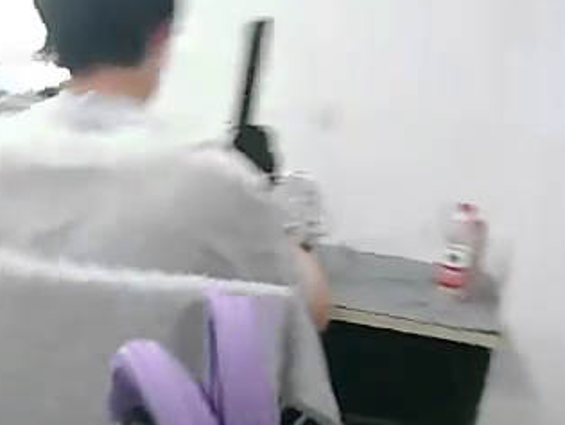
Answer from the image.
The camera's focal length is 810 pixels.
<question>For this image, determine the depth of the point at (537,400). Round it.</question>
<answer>1.8m.</answer>
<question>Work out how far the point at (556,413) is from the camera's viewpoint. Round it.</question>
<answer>1.8m.</answer>
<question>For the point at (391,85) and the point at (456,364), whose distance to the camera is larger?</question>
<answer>The point at (391,85).</answer>
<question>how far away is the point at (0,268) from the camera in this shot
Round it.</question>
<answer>0.7m.</answer>
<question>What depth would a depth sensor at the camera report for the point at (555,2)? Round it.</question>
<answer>1.9m.</answer>
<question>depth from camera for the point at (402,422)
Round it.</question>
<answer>1.7m.</answer>
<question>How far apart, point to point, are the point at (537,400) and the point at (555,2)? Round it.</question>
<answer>0.9m.</answer>
